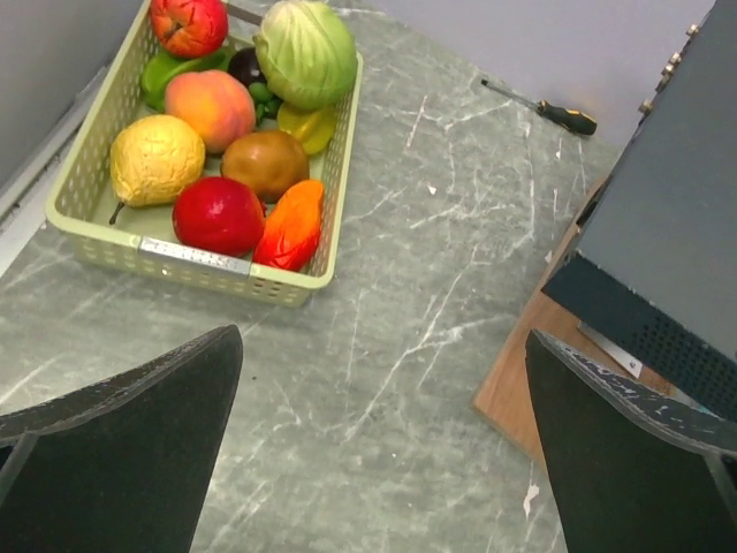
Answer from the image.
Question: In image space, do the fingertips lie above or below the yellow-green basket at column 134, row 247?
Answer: below

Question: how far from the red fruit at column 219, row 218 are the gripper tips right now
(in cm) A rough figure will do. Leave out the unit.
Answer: 30

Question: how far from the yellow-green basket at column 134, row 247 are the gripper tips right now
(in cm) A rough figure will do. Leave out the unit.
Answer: 28

